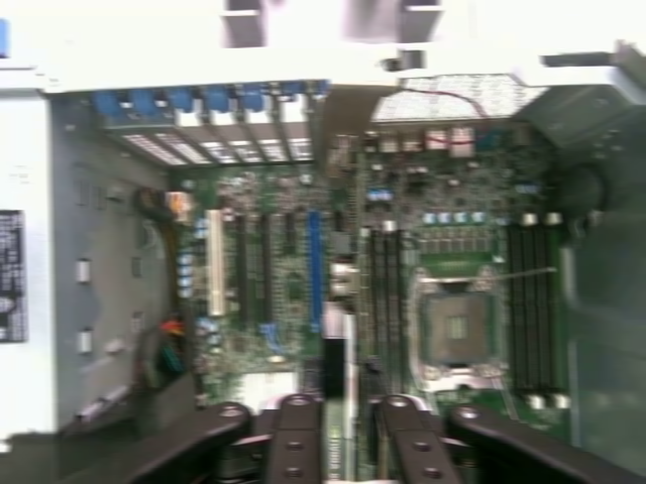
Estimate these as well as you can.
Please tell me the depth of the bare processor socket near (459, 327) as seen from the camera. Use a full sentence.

The estimated depth of the bare processor socket near (459, 327) from the camera is 331 mm.

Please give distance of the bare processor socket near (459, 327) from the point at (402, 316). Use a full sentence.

The point at (402, 316) lies at a distance from the bare processor socket near (459, 327) of about 50 mm.

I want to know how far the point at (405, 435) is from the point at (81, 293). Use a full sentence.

The point at (81, 293) lies at a distance from the point at (405, 435) of about 197 mm.

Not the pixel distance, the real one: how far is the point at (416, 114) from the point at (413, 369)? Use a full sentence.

From the point at (416, 114) to the point at (413, 369) it is 203 mm.

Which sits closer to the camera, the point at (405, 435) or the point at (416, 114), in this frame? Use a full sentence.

Comparing the point at (405, 435) and the point at (416, 114), the smaller distance from the camera belongs to the point at (405, 435).

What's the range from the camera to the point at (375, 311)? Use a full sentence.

The z-distance from the camera to the point at (375, 311) is 327 mm.

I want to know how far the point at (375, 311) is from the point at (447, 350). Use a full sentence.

Taking depth into account, the point at (375, 311) and the point at (447, 350) are 69 mm apart.

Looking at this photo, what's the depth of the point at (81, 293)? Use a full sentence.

The point at (81, 293) lies at roughly 215 mm from the camera.

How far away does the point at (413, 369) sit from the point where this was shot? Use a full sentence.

The distance from the camera to the point at (413, 369) comes out to 330 mm.

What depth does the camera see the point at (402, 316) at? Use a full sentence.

The depth of the point at (402, 316) is 329 mm.

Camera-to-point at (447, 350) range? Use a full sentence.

In camera coordinates, the point at (447, 350) has a depth of 330 mm.

